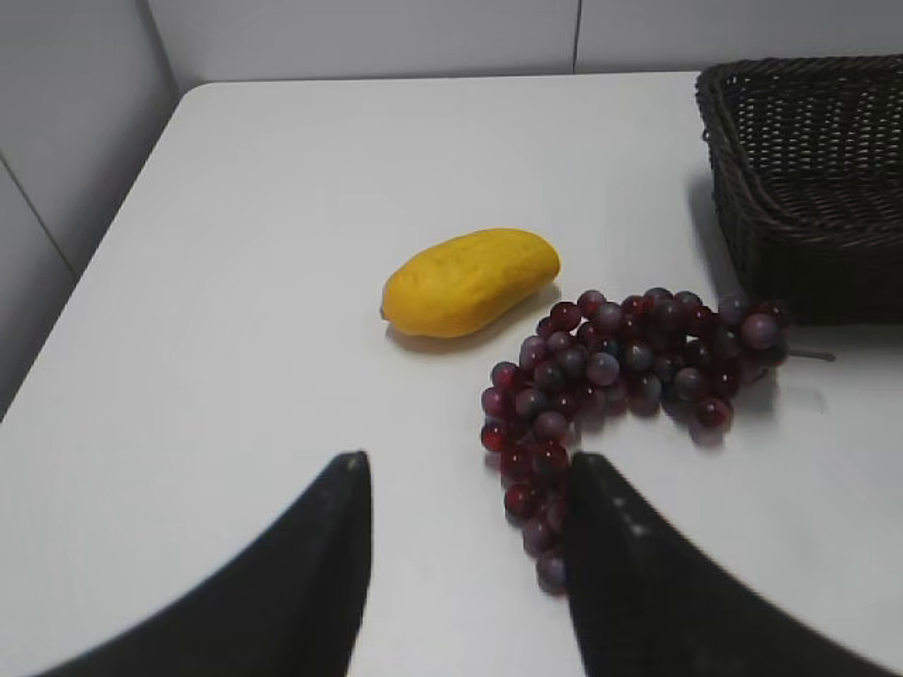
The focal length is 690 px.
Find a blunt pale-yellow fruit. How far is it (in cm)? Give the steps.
Location: (470, 282)
Endpoints: (383, 318), (554, 249)
Size in the image = √((554 - 383)² + (318 - 249)²) = 184 px
Physical size ≈ 12.0 cm
Distance from the camera = focal length · physical size / size in the image = 690 · 12.0 / 184 = 45.0 cm
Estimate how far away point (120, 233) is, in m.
0.53
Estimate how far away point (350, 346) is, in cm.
44.7
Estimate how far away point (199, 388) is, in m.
0.42
